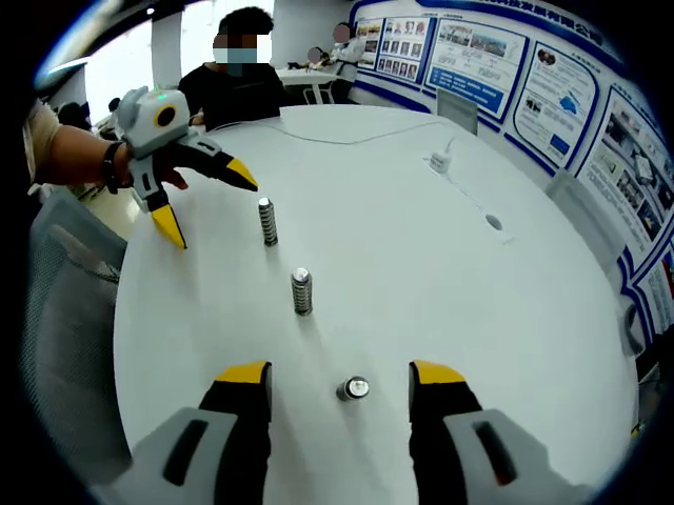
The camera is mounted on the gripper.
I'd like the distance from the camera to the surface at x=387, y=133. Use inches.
20.4 inches.
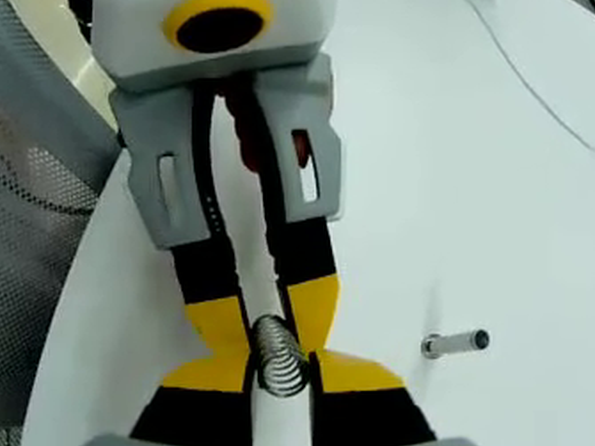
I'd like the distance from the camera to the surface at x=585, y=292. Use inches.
10.2 inches.
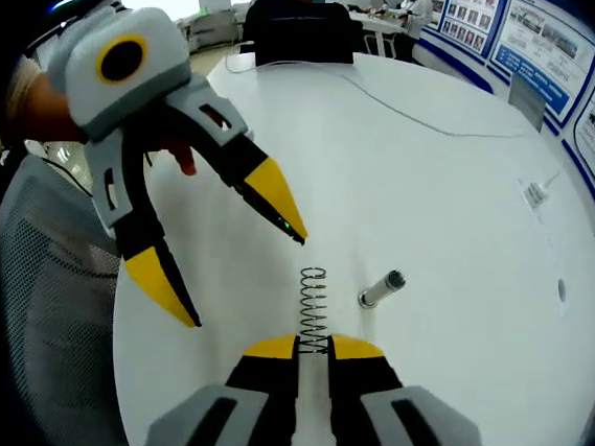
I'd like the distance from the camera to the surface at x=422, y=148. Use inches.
9.9 inches.
